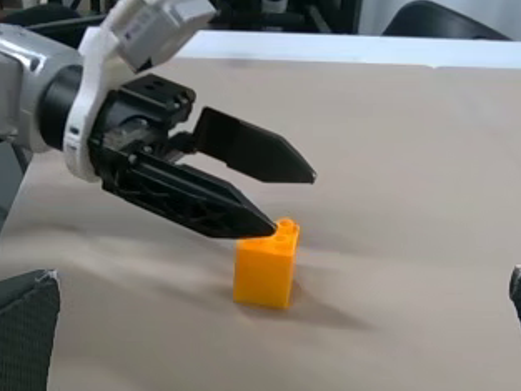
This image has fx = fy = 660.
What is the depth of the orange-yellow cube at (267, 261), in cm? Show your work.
Physical size: about 2.8 cm
Edges: (237, 258), (293, 265)
Size in the image = sqrt((293 - 237)^2 + (265 - 258)^2) = 56 px
Depth = focal length * physical size / size in the image = 660 * 2.8 / 56 = 33.0 cm
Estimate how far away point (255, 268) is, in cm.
33.6
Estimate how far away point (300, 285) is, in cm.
36.7
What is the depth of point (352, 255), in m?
0.392
